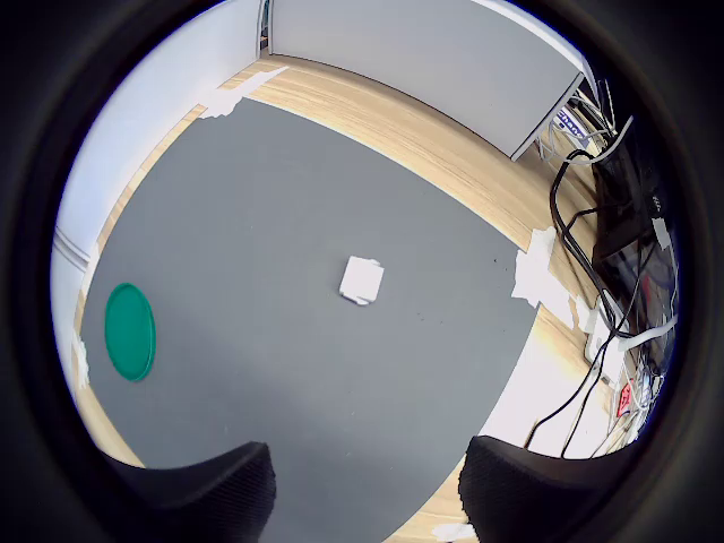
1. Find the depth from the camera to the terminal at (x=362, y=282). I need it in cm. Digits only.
21.4
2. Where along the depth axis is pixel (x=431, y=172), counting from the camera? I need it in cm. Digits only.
25.6
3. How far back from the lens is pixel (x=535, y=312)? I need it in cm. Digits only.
23.6
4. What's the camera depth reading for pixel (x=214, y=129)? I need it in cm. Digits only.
24.7
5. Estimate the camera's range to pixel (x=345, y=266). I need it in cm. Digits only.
22.6
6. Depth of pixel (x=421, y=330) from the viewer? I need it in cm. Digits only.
22.1
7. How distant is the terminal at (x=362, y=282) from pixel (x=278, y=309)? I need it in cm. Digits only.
6.0
